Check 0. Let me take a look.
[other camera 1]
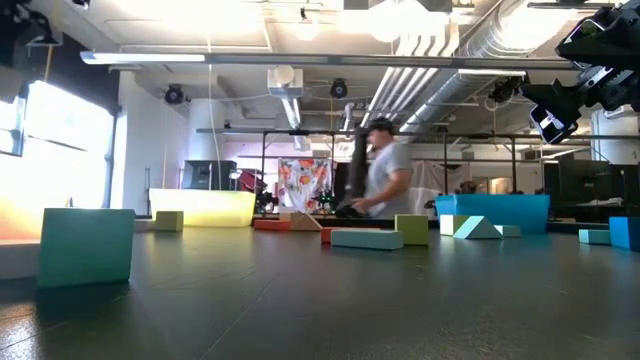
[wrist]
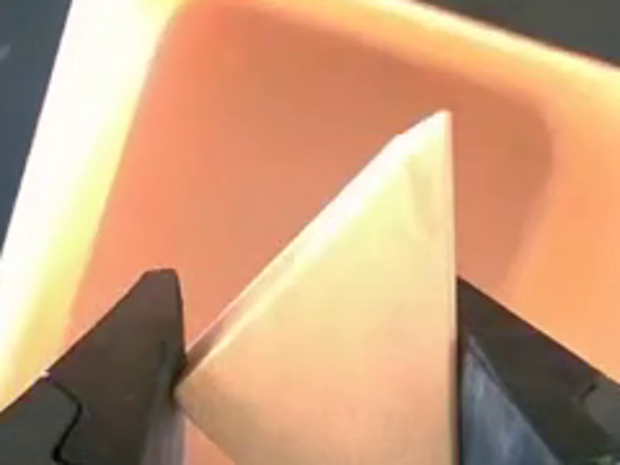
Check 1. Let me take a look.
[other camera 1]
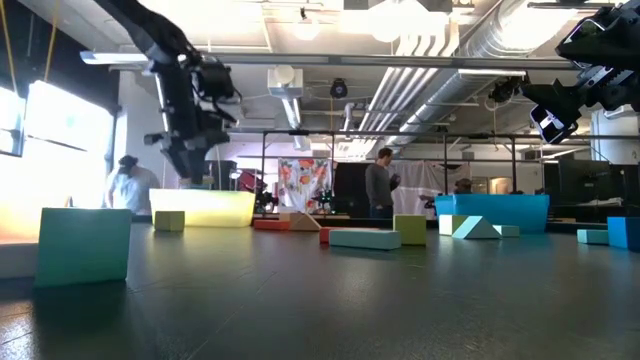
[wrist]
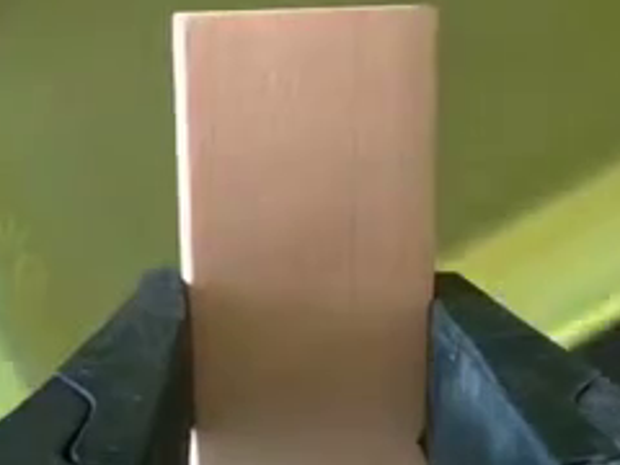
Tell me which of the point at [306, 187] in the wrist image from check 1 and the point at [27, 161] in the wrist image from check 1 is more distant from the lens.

The point at [27, 161] in the wrist image from check 1.

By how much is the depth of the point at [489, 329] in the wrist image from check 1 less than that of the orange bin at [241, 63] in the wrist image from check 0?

12.6 centimetres.

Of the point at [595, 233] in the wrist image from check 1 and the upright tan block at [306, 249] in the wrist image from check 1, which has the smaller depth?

The upright tan block at [306, 249] in the wrist image from check 1.

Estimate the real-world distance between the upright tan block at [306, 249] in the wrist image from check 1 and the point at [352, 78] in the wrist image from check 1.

2.0 centimetres.

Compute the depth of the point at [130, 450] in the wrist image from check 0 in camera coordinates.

6.5 centimetres.

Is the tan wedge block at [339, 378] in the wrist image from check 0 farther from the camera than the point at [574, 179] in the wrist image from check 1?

No.

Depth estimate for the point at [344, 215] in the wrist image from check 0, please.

9.0 centimetres.

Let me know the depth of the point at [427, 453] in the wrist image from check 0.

9.2 centimetres.

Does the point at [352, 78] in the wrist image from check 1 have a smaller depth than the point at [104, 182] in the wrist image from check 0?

Yes.

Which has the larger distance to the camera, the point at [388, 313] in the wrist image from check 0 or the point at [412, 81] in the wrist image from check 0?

The point at [412, 81] in the wrist image from check 0.

